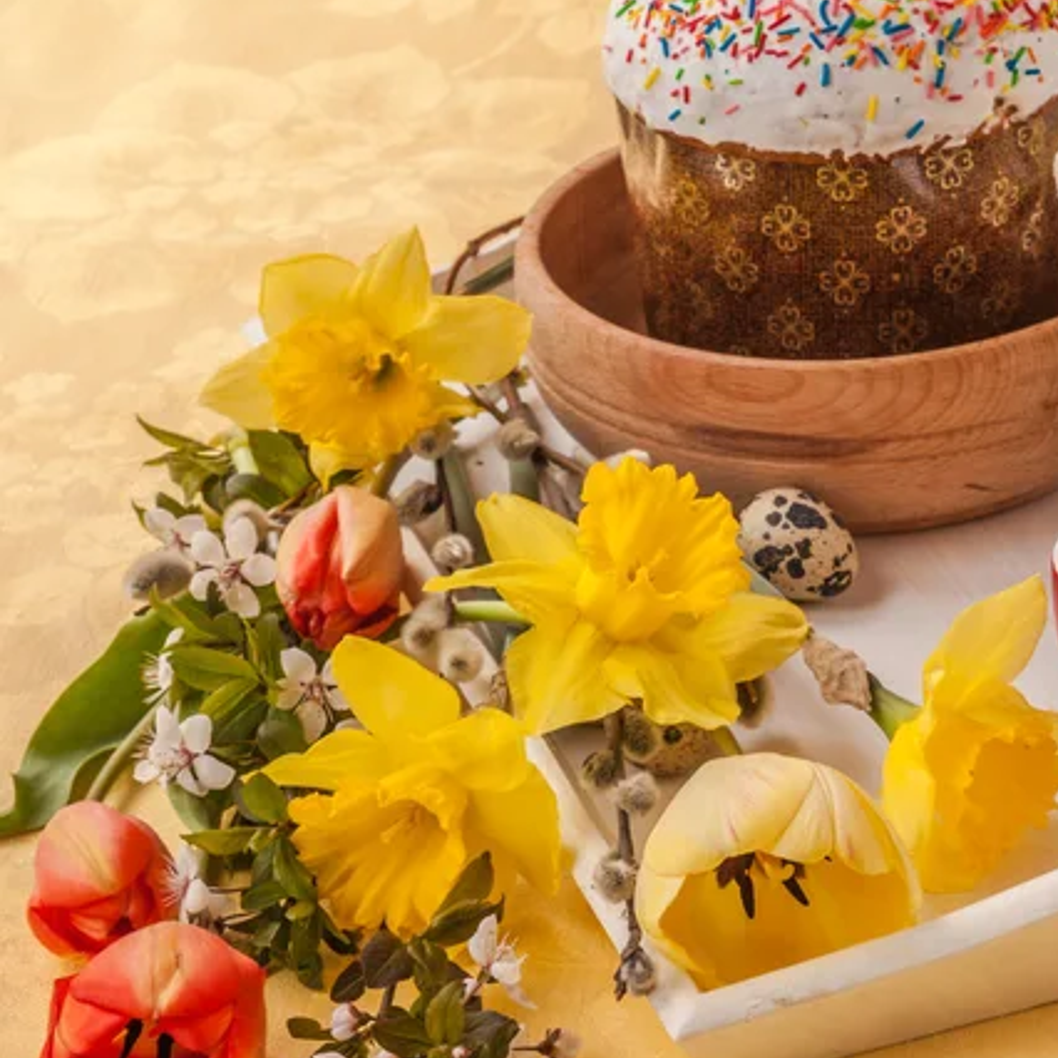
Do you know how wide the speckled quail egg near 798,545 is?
~2.4 cm
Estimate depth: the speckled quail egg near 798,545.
~87.8 cm
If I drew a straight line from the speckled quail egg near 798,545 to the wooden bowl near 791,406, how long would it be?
~3.7 cm
